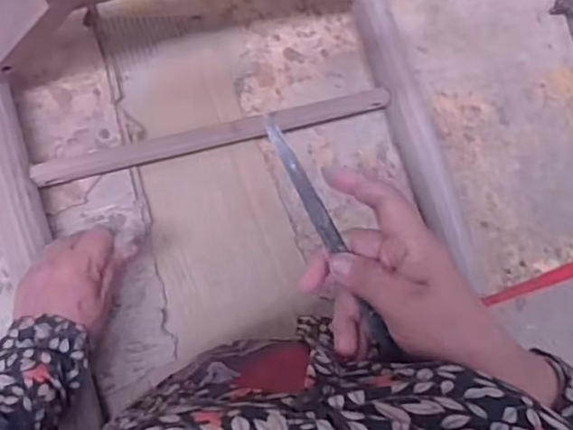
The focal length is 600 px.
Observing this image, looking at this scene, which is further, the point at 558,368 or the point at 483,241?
the point at 483,241

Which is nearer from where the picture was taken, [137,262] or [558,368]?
[558,368]

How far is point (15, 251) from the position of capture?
0.512 m

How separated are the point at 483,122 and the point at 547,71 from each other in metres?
0.132

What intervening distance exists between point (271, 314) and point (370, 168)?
0.198 m

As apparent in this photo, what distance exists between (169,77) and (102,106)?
2.99 inches

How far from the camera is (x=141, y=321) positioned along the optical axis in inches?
21.92

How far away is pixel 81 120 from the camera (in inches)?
22.95

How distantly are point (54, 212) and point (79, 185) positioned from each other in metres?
0.034

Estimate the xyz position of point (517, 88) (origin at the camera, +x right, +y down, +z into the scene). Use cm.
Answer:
(28.6, -15.7, 73.8)

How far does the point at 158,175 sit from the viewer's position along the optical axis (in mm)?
587

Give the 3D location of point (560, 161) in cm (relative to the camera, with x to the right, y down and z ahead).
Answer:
(34.1, -6.7, 74.1)

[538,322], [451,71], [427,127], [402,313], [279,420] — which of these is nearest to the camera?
[279,420]

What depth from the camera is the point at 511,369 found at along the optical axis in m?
0.323

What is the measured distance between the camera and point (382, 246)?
36.7 cm

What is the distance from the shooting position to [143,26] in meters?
0.630

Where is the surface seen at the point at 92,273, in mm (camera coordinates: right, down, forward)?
(-153, 46, 470)

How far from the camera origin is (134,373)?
54.8cm

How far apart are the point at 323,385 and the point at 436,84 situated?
512 millimetres

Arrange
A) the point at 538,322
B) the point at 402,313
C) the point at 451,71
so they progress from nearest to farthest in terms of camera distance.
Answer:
1. the point at 402,313
2. the point at 451,71
3. the point at 538,322

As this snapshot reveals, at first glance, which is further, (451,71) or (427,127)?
(451,71)

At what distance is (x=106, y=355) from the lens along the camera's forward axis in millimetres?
549

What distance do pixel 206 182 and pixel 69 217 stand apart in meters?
0.135
